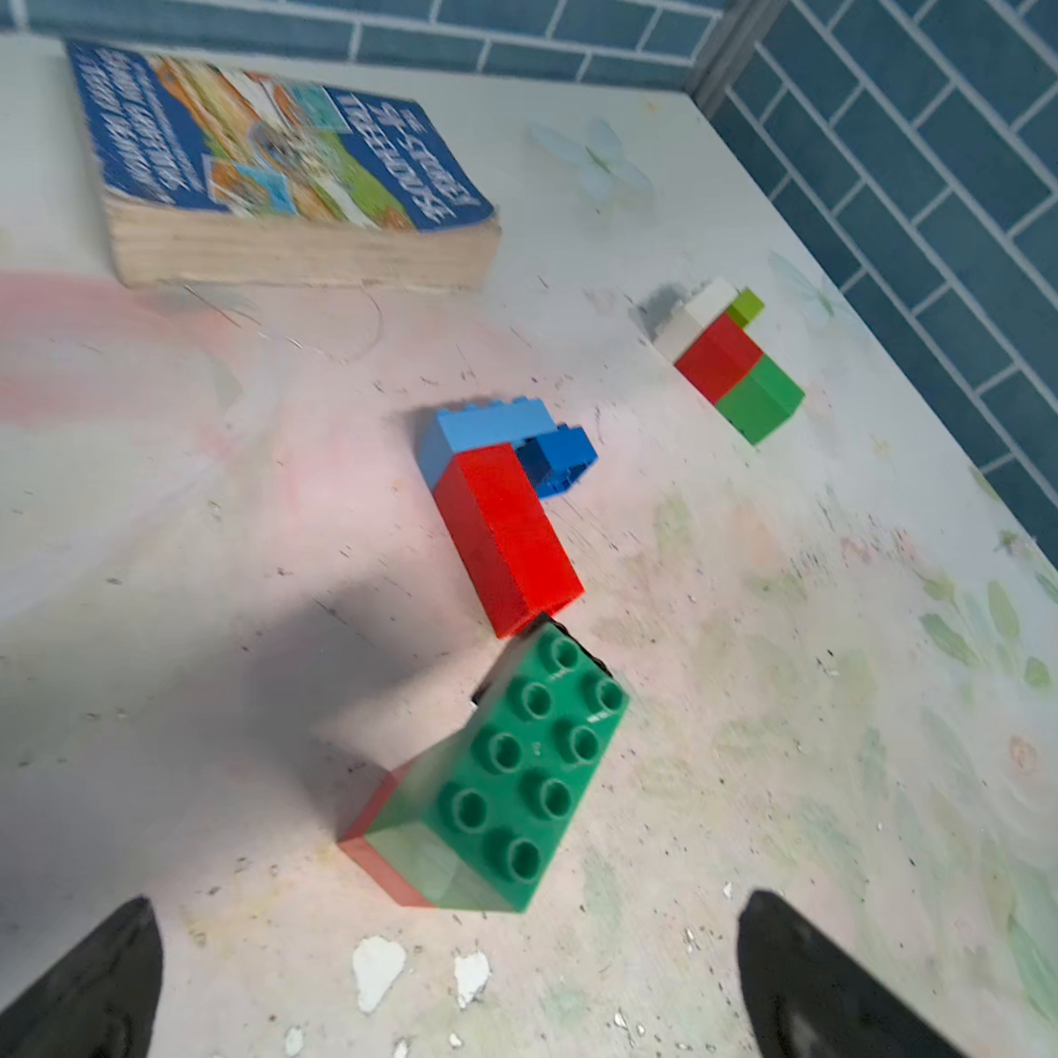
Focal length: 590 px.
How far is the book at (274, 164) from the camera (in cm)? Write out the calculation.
Physical size ~ 19.3 cm
Opposite edges: (95, 162), (461, 168)
Size in pixels = sqrt((461 - 95)**2 + (168 - 162)**2) = 366 px
Depth = focal length * physical size / size in pixels = 590 * 19.3 / 366 = 31.1 cm
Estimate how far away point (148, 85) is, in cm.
29.2
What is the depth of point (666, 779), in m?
0.274
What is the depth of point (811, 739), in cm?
31.9
